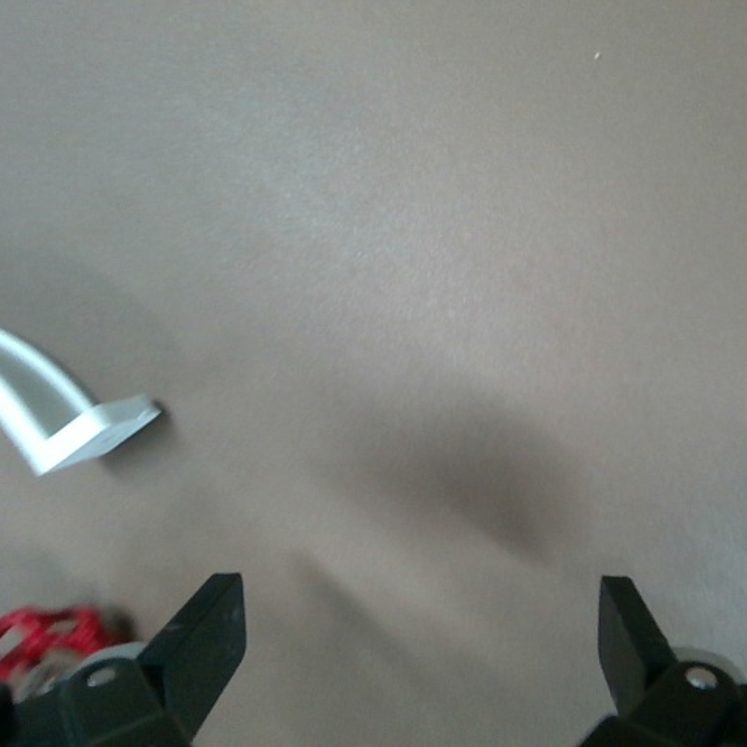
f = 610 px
the white curved clip along-axis offset from the fingertips: 0.4 inches
gripper lateral delta to the white curved clip: 4.2 inches left
